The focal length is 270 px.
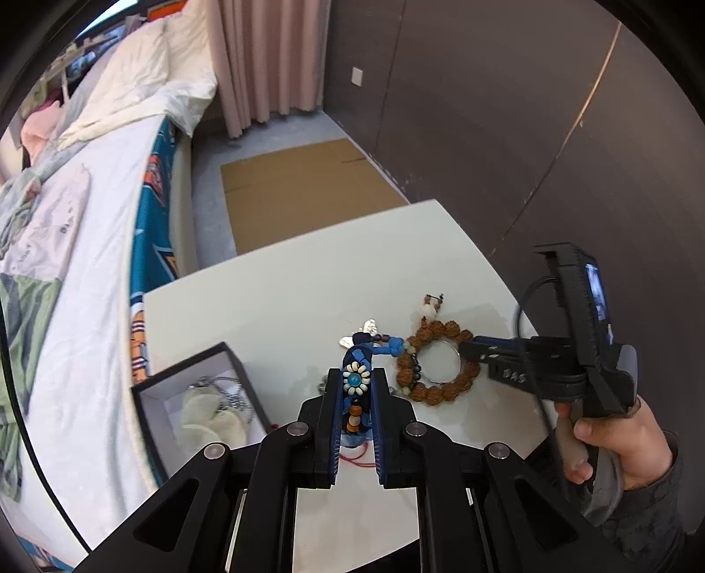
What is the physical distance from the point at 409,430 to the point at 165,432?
0.23 m

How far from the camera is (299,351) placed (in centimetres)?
26.4

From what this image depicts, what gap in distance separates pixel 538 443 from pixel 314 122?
1743 mm

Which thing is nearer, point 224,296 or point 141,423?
point 141,423

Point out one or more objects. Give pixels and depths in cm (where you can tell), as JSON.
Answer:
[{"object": "black box", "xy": [200, 408], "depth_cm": 20.0}, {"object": "blue bracelet", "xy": [355, 382]}, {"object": "bench", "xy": [281, 300], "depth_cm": 28.9}]

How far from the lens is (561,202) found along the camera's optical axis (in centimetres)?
46.3

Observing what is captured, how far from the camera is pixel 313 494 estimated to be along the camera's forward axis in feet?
0.65

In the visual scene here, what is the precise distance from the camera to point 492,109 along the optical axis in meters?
0.51

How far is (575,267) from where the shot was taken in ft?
0.43

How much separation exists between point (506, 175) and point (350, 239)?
1.797 feet

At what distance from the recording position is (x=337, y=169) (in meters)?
1.11

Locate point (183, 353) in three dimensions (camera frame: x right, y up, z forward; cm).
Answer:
(-18.1, -5.0, 24.5)

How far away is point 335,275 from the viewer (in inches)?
12.21

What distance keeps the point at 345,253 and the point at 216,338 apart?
18.0 centimetres

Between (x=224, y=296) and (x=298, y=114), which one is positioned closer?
(x=224, y=296)

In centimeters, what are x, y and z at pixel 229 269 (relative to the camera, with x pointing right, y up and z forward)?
(-15.0, 4.4, 29.9)

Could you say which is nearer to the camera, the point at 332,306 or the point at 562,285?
the point at 562,285

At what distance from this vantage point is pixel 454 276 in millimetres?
326
